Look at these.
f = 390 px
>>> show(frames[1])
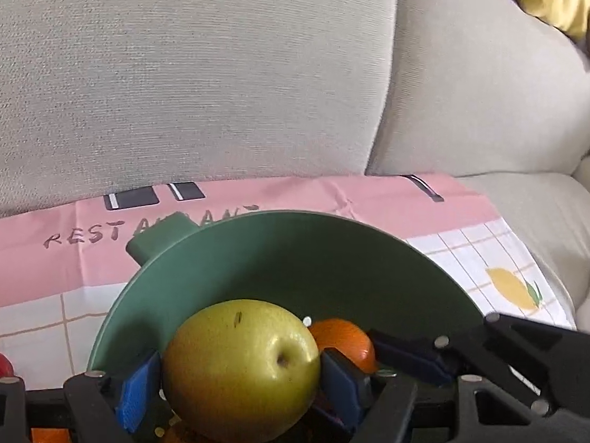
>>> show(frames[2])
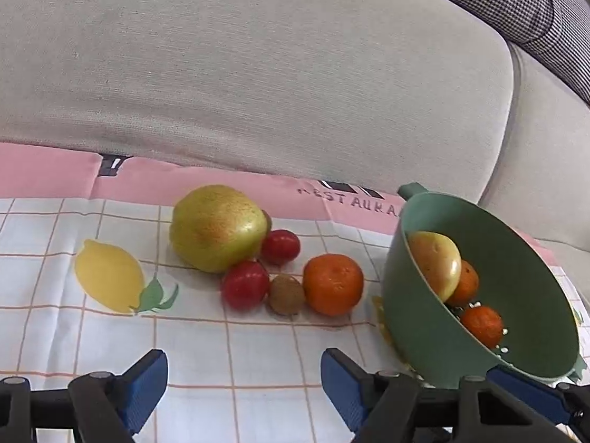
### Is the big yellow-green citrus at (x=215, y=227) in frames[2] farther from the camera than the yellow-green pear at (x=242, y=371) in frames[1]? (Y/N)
Y

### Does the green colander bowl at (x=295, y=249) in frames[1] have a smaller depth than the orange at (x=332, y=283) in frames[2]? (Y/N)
Y

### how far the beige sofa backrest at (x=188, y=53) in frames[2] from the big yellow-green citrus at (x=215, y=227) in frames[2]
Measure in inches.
8.9

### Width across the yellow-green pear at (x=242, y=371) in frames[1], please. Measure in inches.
2.2

